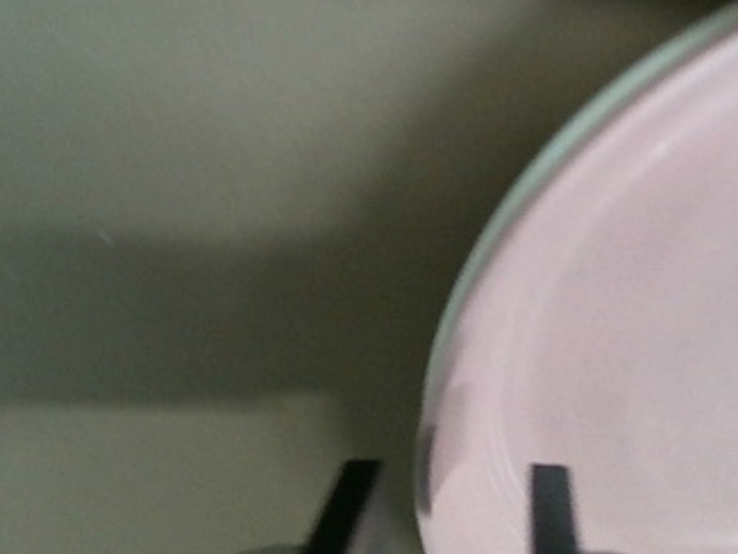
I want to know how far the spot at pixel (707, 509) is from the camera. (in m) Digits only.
0.202

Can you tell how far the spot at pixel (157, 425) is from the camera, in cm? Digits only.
20.7

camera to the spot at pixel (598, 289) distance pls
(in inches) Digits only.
6.8

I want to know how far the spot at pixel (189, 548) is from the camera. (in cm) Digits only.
22.6

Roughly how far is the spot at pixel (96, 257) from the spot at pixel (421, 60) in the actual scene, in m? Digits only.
0.076

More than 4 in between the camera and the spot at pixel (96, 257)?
Yes.

